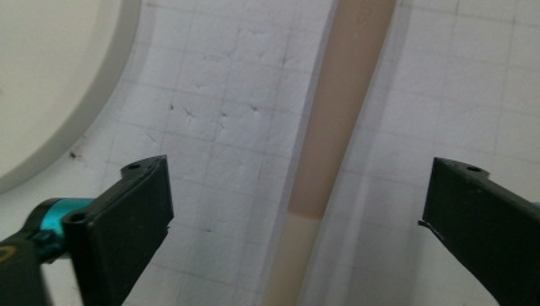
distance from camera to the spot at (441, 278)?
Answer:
0.116 m.
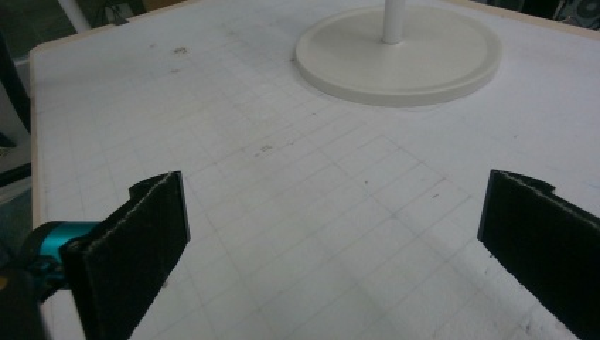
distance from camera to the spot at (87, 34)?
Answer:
0.475 m.
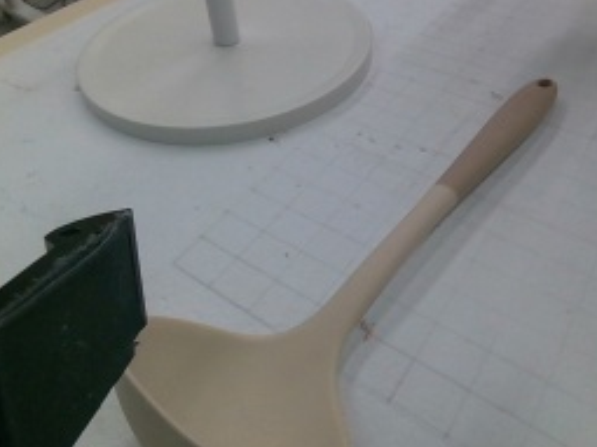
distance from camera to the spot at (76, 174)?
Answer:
0.298 m.
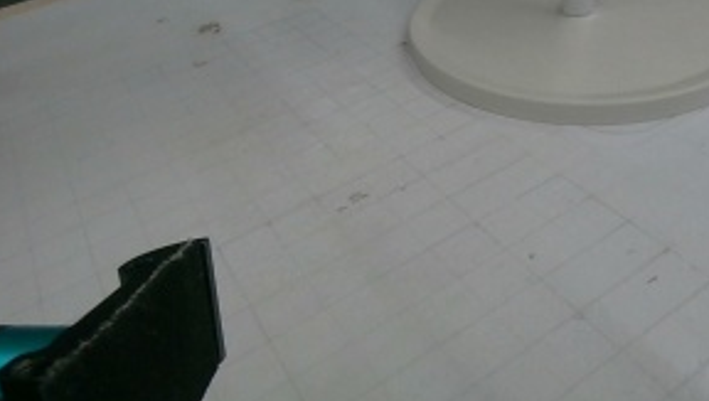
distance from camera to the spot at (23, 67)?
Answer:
0.419 m.
